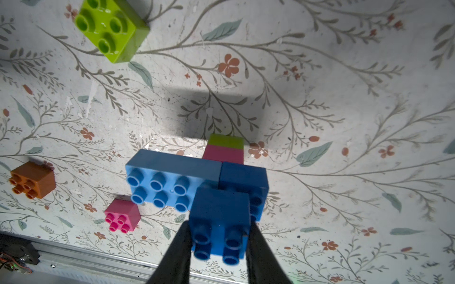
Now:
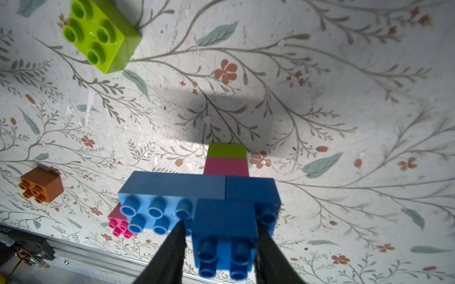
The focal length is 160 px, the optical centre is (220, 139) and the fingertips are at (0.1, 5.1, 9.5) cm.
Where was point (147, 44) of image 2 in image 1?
[154, 37]
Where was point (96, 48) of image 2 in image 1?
[107, 37]
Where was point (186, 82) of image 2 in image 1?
[191, 74]
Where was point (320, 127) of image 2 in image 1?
[312, 118]
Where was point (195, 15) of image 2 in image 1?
[202, 12]
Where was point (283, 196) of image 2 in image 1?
[279, 185]
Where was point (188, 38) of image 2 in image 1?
[195, 33]
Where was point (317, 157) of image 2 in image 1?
[310, 147]
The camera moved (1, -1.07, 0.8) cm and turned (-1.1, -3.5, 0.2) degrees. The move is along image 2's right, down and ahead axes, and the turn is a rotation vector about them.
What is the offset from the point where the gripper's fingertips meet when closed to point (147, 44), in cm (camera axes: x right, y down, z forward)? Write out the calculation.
Same point in image 1: (154, 37)
Lens distortion: small
Without the rotation = (154, 37) rotated by (1.1, 3.5, -0.2) degrees = (164, 35)
Shift in x = 164 - 147 = 17 px
Pixels from centre = 164 - 220 = -56 px
Depth = (focal length × move right - pixels from centre × move ahead) / shift = (160 × 1 - (-56) × 0.8) / 17 = (160 - (-44.8)) / 17 = 204.8 / 17 = 12.0 cm
Right of the camera ≈ -5.6 cm
Down from the camera ≈ -6.6 cm
From the fingertips = (right, down, depth) - fingertips = (-5.6, -6.6, 12.0) - (0.1, 5.1, 9.5) = (-5.7, -11.7, 2.5) cm
Between the fingers? no
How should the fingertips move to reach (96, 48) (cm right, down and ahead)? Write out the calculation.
Same point in image 1: (107, 37)
Lens distortion: small
Without the rotation = (107, 37) rotated by (1.1, 3.5, -0.2) degrees = (119, 37)
Shift in x = 119 - 96 = 23 px
Pixels from centre = 119 - 220 = -101 px
Depth = (focal length × move right - pixels from centre × move ahead) / shift = (160 × 1 - (-101) × 0.8) / 23 = (160 - (-80.8)) / 23 = 240.8 / 23 = 10.5 cm
Right of the camera ≈ -8.2 cm
Down from the camera ≈ -5.6 cm
From the fingertips = (right, down, depth) - fingertips = (-8.2, -5.6, 10.5) - (0.1, 5.1, 9.5) = (-8.3, -10.7, 1.0) cm
Between the fingers? no
